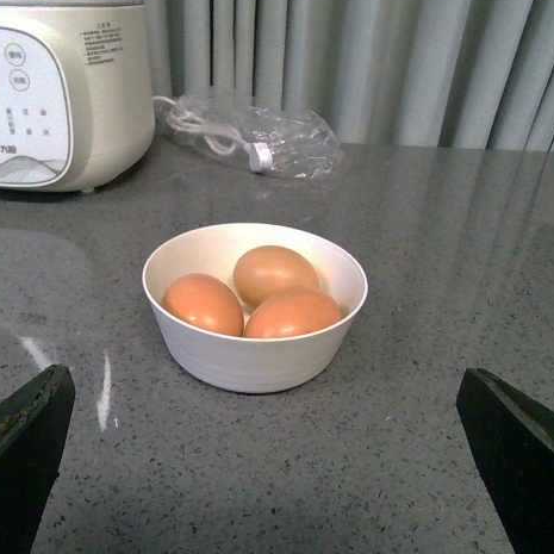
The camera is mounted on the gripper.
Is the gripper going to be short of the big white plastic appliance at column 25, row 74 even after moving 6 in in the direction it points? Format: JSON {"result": true}
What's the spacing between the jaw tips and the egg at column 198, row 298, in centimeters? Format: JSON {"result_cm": 14.2}
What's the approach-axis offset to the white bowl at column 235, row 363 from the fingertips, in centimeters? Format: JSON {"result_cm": 9.1}
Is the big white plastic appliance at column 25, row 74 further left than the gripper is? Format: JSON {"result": true}
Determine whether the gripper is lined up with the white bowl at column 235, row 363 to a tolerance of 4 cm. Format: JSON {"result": false}
